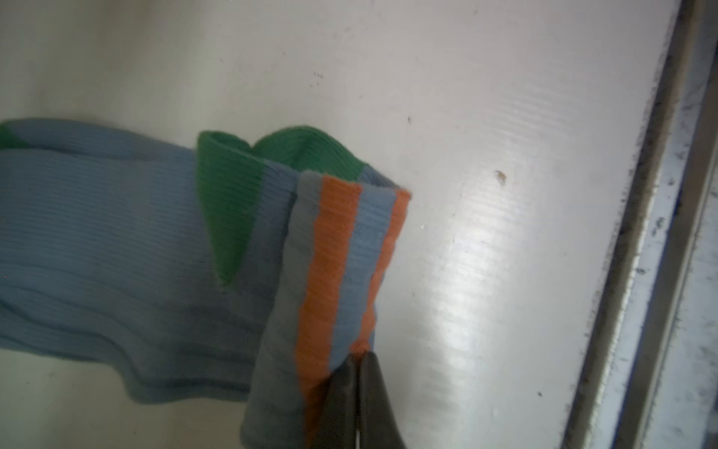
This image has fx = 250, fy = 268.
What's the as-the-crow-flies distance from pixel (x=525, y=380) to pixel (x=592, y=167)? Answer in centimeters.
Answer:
8.5 cm
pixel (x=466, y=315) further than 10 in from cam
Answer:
no
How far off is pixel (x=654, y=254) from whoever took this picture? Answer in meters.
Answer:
0.097 m
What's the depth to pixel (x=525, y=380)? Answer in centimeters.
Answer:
10.1 cm
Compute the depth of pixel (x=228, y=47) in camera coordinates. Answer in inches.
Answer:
4.5 in
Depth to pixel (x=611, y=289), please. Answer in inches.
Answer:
3.9 in
